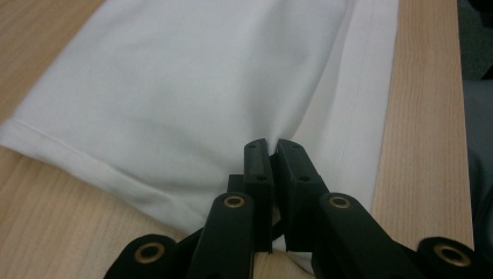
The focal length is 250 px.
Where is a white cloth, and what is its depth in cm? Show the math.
Pixel: (181, 78)
Opposite edges: (12, 116), (384, 116)
Size in pixels = 384 - 12 = 372 px
True size ~ 21.9 cm
Depth = focal length * true size / size in pixels = 250 * 21.9 / 372 = 14.7 cm
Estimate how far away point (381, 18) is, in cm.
18.9
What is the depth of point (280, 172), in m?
0.091
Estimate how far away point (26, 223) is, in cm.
13.0
